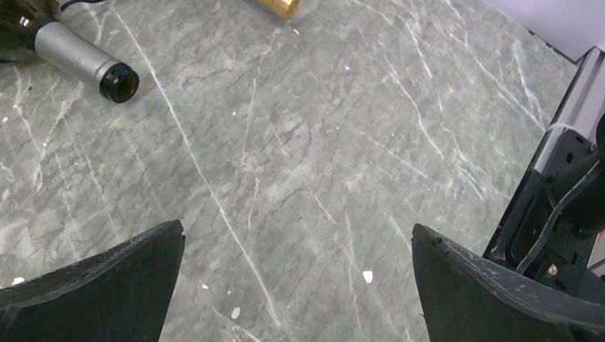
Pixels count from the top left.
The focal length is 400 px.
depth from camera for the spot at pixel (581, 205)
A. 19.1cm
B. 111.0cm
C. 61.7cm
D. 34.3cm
D
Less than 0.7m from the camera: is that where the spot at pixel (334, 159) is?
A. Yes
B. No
A
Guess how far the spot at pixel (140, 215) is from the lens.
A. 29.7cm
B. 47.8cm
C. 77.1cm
A
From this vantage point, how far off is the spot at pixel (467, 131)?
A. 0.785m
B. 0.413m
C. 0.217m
B
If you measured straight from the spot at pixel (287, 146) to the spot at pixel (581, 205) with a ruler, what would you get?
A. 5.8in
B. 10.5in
B
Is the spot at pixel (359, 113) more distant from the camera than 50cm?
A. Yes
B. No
B
